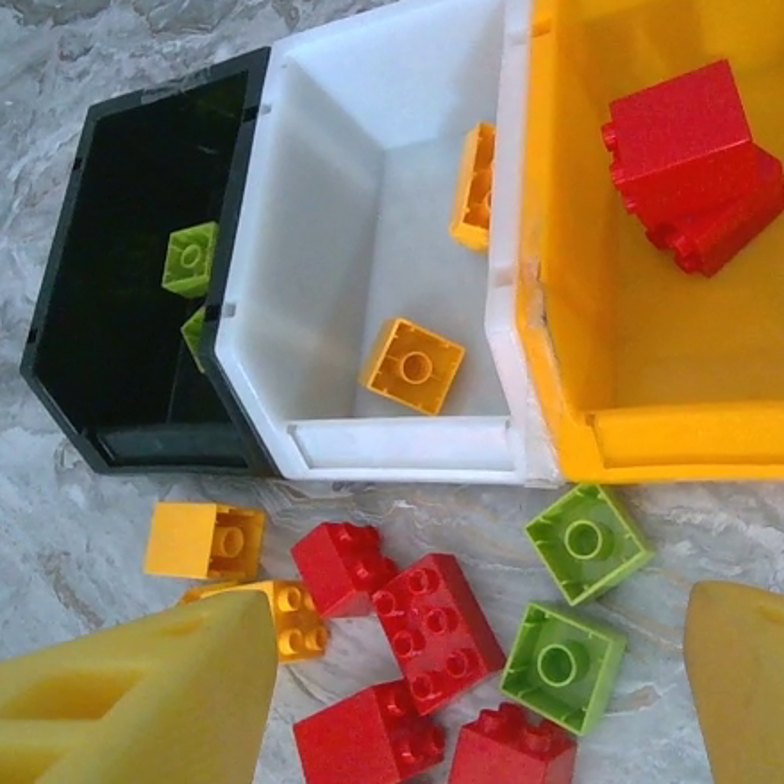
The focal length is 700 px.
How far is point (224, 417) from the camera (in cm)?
35.2
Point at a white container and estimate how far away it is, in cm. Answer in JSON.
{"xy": [418, 445], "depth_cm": 25.5}
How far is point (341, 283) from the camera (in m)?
0.316
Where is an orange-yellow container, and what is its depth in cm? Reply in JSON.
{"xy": [756, 436], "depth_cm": 20.4}
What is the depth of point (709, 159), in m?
0.211
